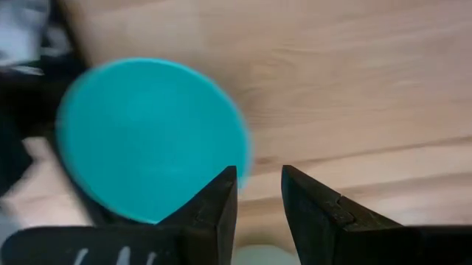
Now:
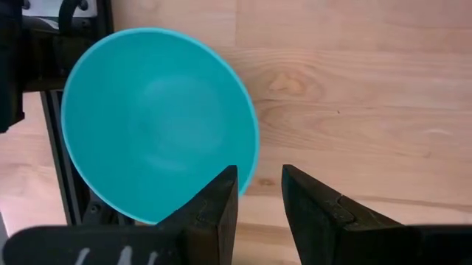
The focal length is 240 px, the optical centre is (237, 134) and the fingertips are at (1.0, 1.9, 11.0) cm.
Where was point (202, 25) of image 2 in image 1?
[169, 36]
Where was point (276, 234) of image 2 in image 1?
[278, 205]
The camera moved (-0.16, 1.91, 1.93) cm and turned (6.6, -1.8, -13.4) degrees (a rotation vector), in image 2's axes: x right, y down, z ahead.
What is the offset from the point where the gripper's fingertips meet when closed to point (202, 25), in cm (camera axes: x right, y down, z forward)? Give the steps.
Same point in image 1: (169, 36)
Lens distortion: small
Corrected for the turn = (169, 36) rotated by (-6.6, 1.8, 13.4) degrees = (200, 56)
Parallax in y = 56 - 25 = 31 px
Pixels from centre = 56 - 134 = -78 px
Depth = (focal length * move down - pixels from centre * move ahead) / parallax = (240 * 1.91 - (-78) * 1.93) / 31 = (458.4 - (-150.54)) / 31 = 608.94 / 31 = 19.6 cm
Right of the camera = (x - centre x) * depth / focal length = (202 - 237) * 19.6 / 240 = -2.9 cm
Down from the camera = (y - centre y) * depth / focal length = (25 - 134) * 19.6 / 240 = -8.9 cm
From the fingertips = (right, down, depth) - fingertips = (-2.9, -8.9, 19.6) - (1.0, 1.9, 11.0) = (-3.9, -10.8, 8.6) cm
Between the fingers? no
